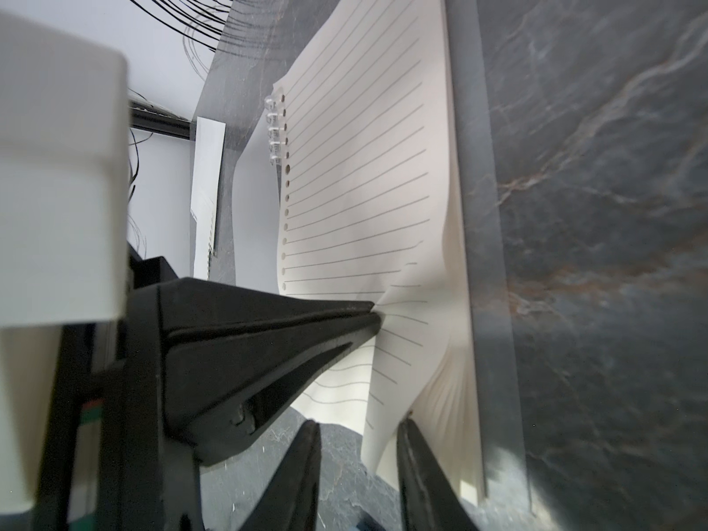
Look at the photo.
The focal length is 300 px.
Operator: For the log: distance between the surface at <486, 70> and the surface at <569, 398> in metres? Roughly is fine.
Robot: Approximately 0.09 meters.
Operator: I'd like the distance from the camera to the surface at <394, 130>. Answer in metres. Roughly is fine.
Robot: Approximately 0.12 meters.
Operator: Please compute the straight-line distance between the surface at <681, 101> and the surface at <257, 408>. Answer in metres. Roughly is fine.
Robot: Approximately 0.15 meters.
Operator: Work out whether the surface at <234, 401> or the surface at <681, 101> is the more distant one.
Robot: The surface at <234, 401>.
